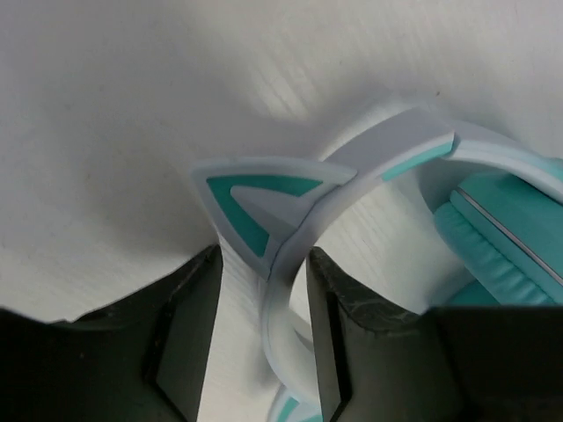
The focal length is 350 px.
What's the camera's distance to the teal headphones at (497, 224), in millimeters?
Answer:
130
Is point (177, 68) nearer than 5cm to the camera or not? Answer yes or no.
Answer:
No.
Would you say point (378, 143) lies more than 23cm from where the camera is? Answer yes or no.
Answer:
No.
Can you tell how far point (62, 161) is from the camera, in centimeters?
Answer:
12
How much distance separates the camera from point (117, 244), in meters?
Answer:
0.14
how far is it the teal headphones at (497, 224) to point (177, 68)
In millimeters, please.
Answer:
129
